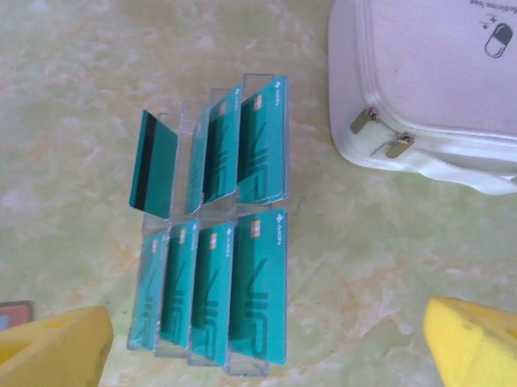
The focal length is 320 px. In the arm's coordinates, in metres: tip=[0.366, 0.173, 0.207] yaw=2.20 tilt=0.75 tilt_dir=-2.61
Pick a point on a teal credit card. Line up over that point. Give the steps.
Teal credit card: at (259, 277)
Where the gripper would land: (252, 306)
Offset right in the image ≈ 0.005 m
Offset up in the image ≈ 0.016 m
Image right, in the arm's axes = (cos(yaw), sin(yaw)) = (cos(2.20), sin(2.20)) = (-0.589, 0.808)
Image up, in the arm's axes = (-sin(yaw), cos(yaw)) = (-0.808, -0.589)
Move = offset right × image right + offset up × image up = 0.005 × (-0.589, 0.808) + 0.016 × (-0.808, -0.589) = (-0.016, -0.005) m
Target = tip + move = (0.366, 0.173) + (-0.016, -0.005) = (0.350, 0.168) m
Distance to move = √((-0.016)² + (-0.005)²) = 0.017 m
Lined up before moving (within 0.02 m)? 0.017 < 0.02, so yes
